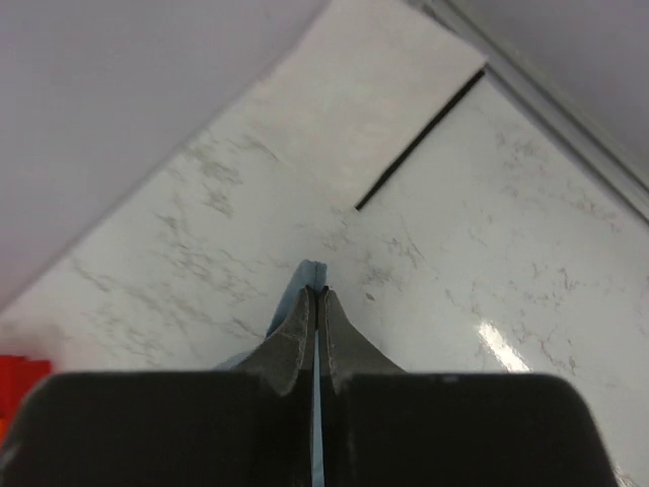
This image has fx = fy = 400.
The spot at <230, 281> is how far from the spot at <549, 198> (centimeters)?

40.8 cm

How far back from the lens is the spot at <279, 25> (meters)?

0.514 m

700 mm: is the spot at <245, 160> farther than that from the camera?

no

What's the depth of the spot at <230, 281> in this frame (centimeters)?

54.1 cm

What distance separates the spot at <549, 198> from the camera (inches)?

17.6 in

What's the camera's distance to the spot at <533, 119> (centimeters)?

47.0 cm

